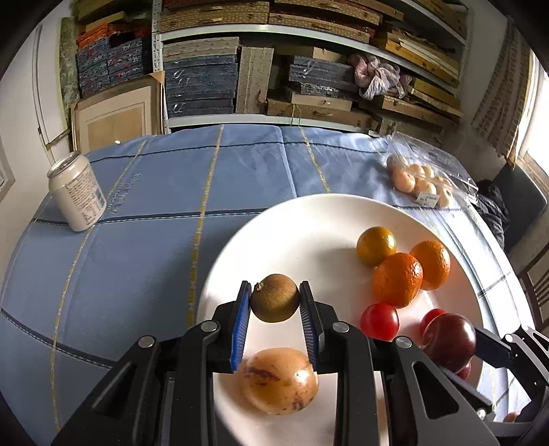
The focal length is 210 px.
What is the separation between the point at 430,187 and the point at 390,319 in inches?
10.20

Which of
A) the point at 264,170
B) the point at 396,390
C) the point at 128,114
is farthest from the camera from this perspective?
the point at 128,114

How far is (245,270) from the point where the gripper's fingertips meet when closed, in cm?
3.3

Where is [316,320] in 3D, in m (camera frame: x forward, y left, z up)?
(0.085, -0.018, -0.037)

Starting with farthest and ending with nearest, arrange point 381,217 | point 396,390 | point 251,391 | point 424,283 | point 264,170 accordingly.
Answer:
point 264,170 → point 381,217 → point 424,283 → point 251,391 → point 396,390

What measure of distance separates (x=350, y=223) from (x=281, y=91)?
116.5 centimetres

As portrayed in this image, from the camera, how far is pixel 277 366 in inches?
3.76

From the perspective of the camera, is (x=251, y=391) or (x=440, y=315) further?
(x=440, y=315)

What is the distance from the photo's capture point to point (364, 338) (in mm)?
70

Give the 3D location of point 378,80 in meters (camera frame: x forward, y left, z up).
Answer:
(0.779, -0.529, 0.788)

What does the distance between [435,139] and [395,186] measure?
1.321 meters

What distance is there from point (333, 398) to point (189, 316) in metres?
0.126

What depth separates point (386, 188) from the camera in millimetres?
294

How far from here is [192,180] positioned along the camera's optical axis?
26.2 cm

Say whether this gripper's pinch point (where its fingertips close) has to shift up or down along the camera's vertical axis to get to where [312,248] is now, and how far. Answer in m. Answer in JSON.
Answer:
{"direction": "up", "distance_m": 0.021}

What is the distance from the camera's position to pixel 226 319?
0.288 ft

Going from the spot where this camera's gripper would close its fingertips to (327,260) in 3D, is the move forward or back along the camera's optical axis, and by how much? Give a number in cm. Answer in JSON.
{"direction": "forward", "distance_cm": 5.9}

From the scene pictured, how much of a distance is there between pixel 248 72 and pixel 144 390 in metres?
1.195

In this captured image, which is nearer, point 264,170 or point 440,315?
point 440,315

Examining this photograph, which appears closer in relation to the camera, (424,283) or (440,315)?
(440,315)

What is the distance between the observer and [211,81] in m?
0.841

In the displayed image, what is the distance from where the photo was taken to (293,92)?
92.9 cm

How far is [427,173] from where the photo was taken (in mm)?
300

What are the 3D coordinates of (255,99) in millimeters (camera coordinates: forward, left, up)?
(972, 111, 726)

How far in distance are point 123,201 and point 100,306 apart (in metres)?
0.148

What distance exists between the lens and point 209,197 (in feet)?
0.797

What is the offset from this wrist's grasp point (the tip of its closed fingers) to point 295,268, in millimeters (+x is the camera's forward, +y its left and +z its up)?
(49, -17, 5)
